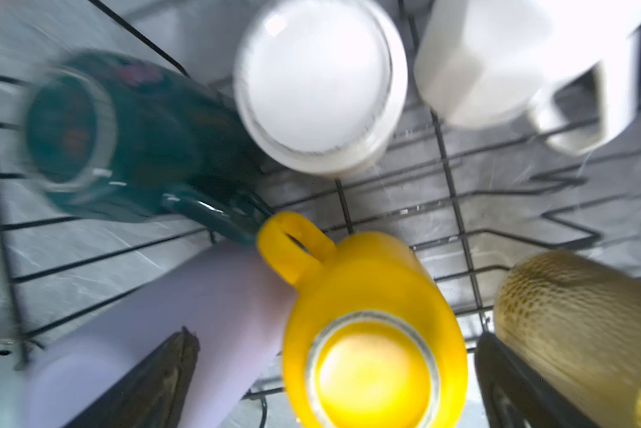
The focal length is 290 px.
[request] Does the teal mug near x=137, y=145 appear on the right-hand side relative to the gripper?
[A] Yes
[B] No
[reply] B
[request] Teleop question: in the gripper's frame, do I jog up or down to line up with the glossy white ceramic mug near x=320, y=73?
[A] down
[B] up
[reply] B
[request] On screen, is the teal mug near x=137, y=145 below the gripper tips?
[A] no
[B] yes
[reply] A
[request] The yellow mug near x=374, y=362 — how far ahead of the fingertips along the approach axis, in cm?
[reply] 0.9 cm
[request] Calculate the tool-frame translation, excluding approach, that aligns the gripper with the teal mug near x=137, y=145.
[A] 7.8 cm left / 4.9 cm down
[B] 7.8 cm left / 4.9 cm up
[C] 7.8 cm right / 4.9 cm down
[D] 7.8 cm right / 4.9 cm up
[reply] B
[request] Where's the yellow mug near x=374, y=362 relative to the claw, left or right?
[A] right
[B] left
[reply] A
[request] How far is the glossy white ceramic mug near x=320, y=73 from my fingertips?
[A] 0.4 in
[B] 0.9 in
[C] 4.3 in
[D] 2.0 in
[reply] C
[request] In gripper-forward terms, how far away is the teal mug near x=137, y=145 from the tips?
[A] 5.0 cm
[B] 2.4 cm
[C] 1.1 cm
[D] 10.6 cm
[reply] A
